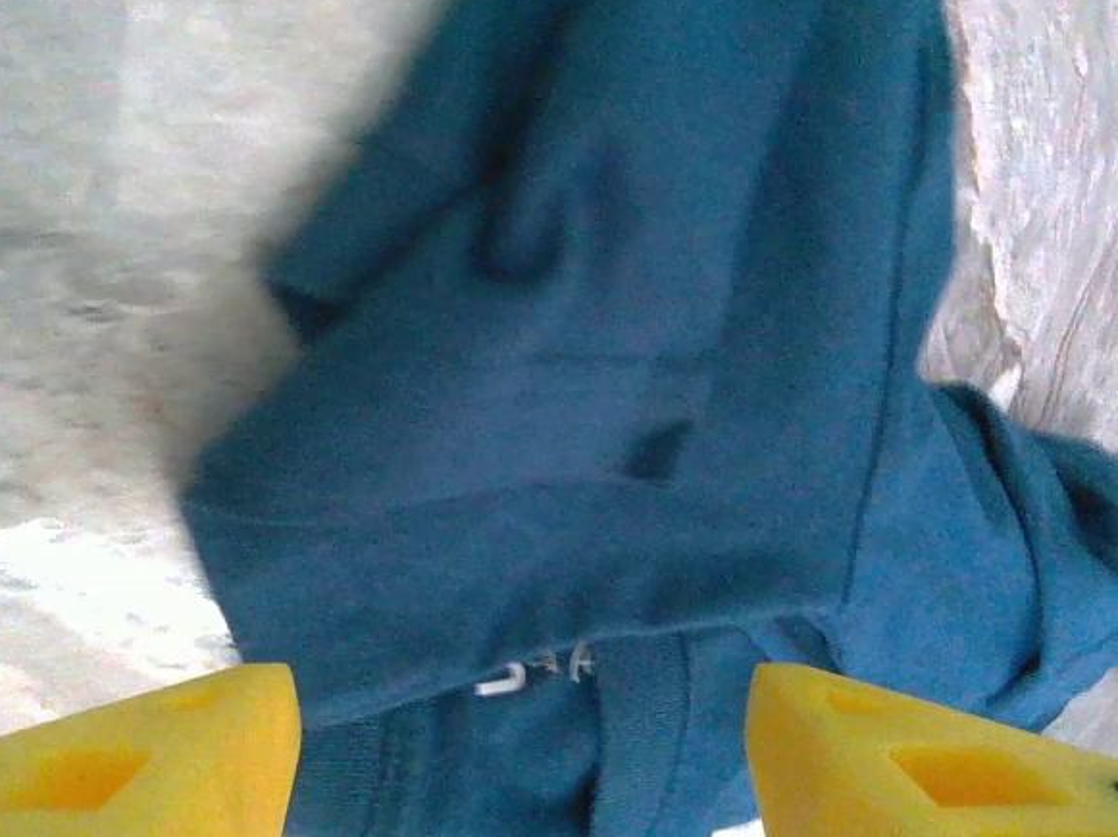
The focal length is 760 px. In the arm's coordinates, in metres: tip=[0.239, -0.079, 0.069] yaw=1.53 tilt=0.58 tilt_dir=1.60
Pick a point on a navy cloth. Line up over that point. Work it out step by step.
Navy cloth: at (607, 420)
Where the gripper would land: (366, 529)
Offset right in the picture ~ 0.049 m
Offset up in the picture ~ 0.011 m
Picture right, in the arm's axes = (cos(yaw), sin(yaw)) = (cos(1.53), sin(1.53)) = (0.041, 0.999)
Picture up, in the arm's axes = (-sin(yaw), cos(yaw)) = (-0.999, 0.041)
Move = offset right * picture right + offset up * picture up = 0.049 * (0.041, 0.999) + 0.011 * (-0.999, 0.041) = (-0.009, 0.049) m
New position = tip + move = (0.239, -0.079) + (-0.009, 0.049) = (0.230, -0.030) m
Distance to move = sqrt((-0.009)**2 + 0.049**2) = 0.050 m
Already lined up (within 0.02 m)? 0.050 >= 0.02, so no
